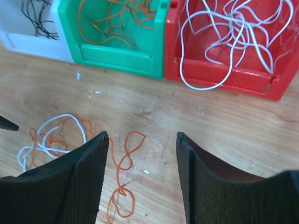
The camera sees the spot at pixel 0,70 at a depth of 0.331 m.
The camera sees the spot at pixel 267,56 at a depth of 0.221 m.
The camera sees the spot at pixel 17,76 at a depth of 0.320 m.
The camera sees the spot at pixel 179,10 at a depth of 0.184 m.
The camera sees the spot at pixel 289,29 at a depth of 0.183 m.
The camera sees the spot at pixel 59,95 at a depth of 0.295 m.
